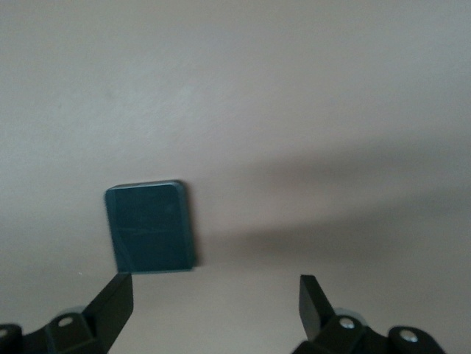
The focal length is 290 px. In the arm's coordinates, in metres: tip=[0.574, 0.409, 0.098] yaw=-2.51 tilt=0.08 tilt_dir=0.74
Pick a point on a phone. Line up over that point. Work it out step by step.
Phone: at (150, 229)
Spot straight below the gripper: (233, 230)
Error right in the image ~ -0.075 m
Error up in the image ~ 0.002 m
Image right, in the arm's axes = (cos(yaw), sin(yaw)) = (cos(-2.51), sin(-2.51)) = (-0.807, -0.590)
Image up, in the arm's axes = (-sin(yaw), cos(yaw)) = (0.590, -0.807)
Move = error right * image right + error up * image up = -0.075 * (-0.807, -0.590) + 0.002 * (0.590, -0.807) = (0.062, 0.043) m
Target = tip + move = (0.574, 0.409) + (0.062, 0.043) = (0.636, 0.452) m
Length of the move = sqrt(0.062**2 + 0.043**2) = 0.075 m
Already lined up (within 0.02 m)? 0.075 >= 0.02, so no
